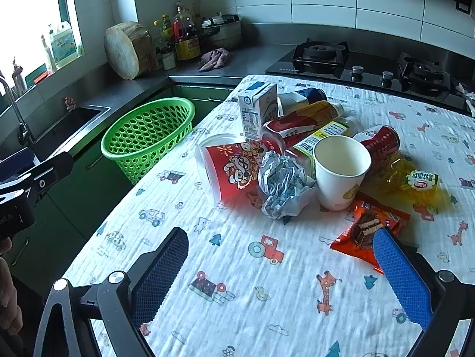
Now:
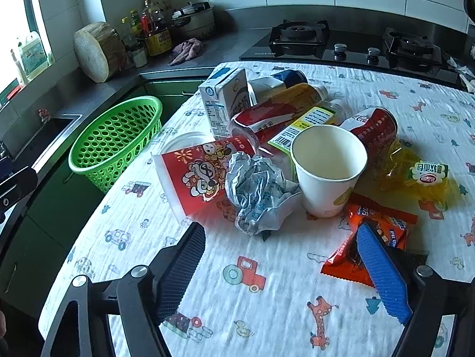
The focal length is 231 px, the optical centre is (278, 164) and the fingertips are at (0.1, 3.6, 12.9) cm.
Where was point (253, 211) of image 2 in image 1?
[279, 198]
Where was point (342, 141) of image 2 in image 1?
[353, 149]
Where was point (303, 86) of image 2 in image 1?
[323, 103]
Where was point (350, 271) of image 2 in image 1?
[352, 250]
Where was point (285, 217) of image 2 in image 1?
[304, 206]
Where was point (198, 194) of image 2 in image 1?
[234, 182]
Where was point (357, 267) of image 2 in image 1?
[358, 247]
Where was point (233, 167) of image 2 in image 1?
[266, 162]
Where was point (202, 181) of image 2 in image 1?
[239, 171]
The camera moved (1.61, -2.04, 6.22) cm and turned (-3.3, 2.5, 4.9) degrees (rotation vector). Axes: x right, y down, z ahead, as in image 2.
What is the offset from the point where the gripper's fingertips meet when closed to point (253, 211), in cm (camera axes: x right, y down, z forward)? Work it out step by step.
Match in image 1: (279, 198)
Lens distortion: small
Without the rotation = (279, 198) rotated by (3.3, -2.5, -4.9) degrees = (271, 185)
Parallax in y = 185 - 211 = -26 px
Pixels from centre = 185 - 164 = 21 px
Depth = (focal length * move down - pixels from centre * move ahead) / parallax = (231 * (-2.04) - 21 * 6.22) / (-26) = (-471.24 - 130.62) / (-26) = -601.86 / (-26) = 23.1 cm
Right of the camera = (x - centre x) * depth / focal length = (253 - 278) * 23.1 / 231 = -2.5 cm
Down from the camera = (y - centre y) * depth / focal length = (211 - 164) * 23.1 / 231 = 4.7 cm
Offset = (right, down, depth) - fingertips = (-2.5, 4.7, 23.1) - (0.1, 3.6, 12.9) = (-2.6, 1.1, 10.2) cm
Between the fingers? no
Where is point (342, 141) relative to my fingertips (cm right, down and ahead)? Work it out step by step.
Match in image 1: (353, 149)
Lens distortion: small
Without the rotation = (353, 149) rotated by (3.3, -2.5, -4.9) degrees = (340, 130)
Parallax in y = 130 - 141 = -11 px
Pixels from centre = 130 - 164 = -34 px
Depth = (focal length * move down - pixels from centre * move ahead) / parallax = (231 * (-2.04) - (-34) * 6.22) / (-11) = (-471.24 - (-211.48)) / (-11) = -259.76 / (-11) = 23.6 cm
Right of the camera ~ 6.7 cm
Down from the camera ~ -2.5 cm
Offset = (right, down, depth) - fingertips = (6.7, -2.5, 23.6) - (0.1, 3.6, 12.9) = (6.6, -6.1, 10.7) cm
Between the fingers? no
